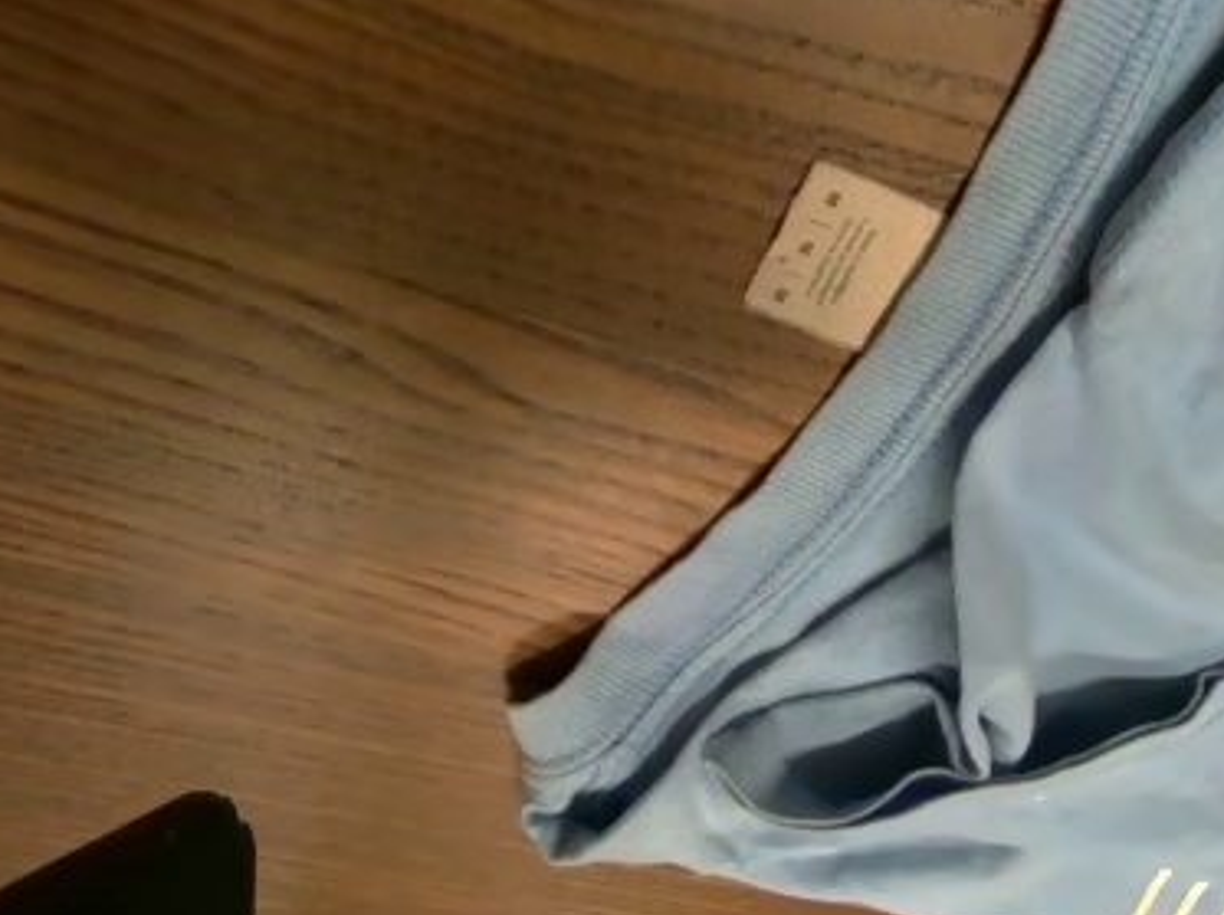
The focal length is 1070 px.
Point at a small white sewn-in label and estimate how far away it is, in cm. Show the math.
Pixel: (858, 231)
Endpoints: (807, 329), (879, 186)
Size in pixels = sqrt((879 - 807)^2 + (329 - 186)^2) = 160 px
Physical size ≈ 2.6 cm
Depth = focal length * physical size / size in pixels = 1070 * 2.6 / 160 = 17.4 cm
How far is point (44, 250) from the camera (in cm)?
15.2
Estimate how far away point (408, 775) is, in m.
0.220
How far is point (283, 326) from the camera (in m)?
0.163
